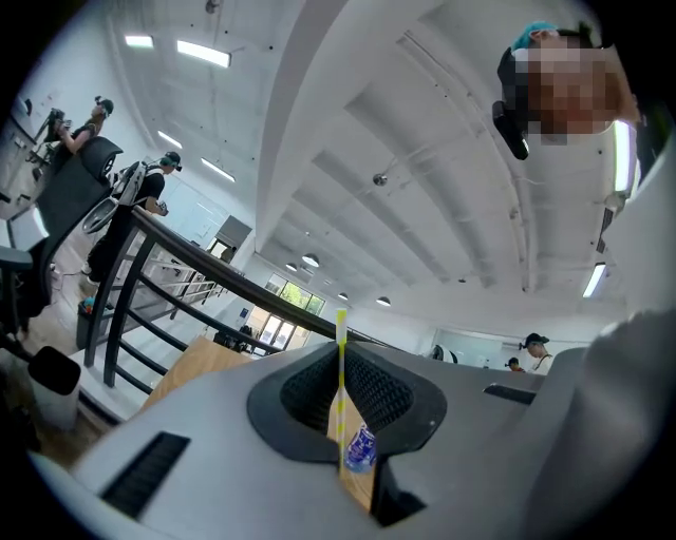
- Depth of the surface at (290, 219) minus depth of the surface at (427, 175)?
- 3.4 m
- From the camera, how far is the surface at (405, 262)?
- 5.7 m
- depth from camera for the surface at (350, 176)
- 3.6 m
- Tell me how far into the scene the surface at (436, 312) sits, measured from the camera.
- 5.9 m
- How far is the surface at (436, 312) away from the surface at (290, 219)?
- 7.1 m
